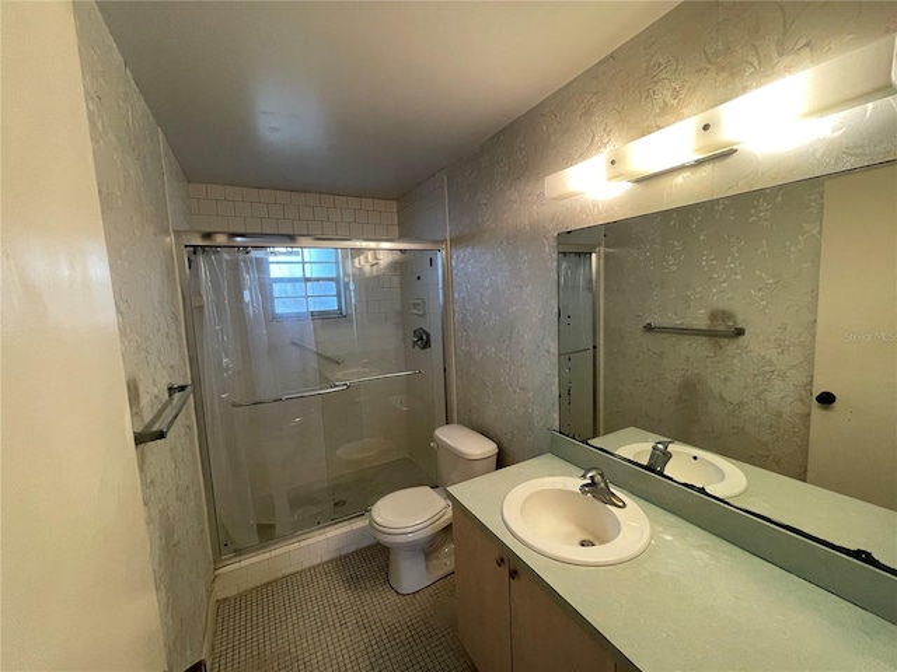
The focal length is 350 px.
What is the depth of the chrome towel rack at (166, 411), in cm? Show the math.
Edge pixels: (187, 383), (141, 445)
Physical span ~ 24.2 cm
Apparent span = sqrt((187 - 141)**2 + (445 - 383)**2) = 77 px
Depth = focal length * physical span / apparent span = 350 * 24.2 / 77 = 110.0 cm
